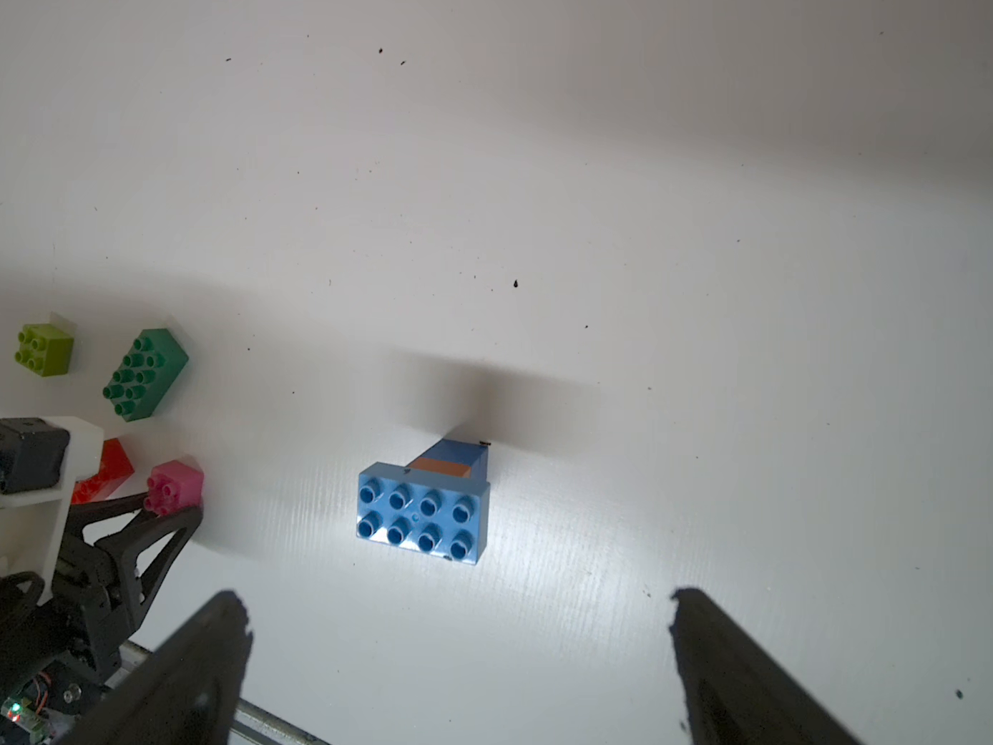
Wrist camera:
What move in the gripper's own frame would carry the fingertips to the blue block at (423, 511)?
1.2 centimeters left, 7.6 centimeters down, 10.9 centimeters forward

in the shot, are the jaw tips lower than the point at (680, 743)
no

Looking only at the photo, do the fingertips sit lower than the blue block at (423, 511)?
yes

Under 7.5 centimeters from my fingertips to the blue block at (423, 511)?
no

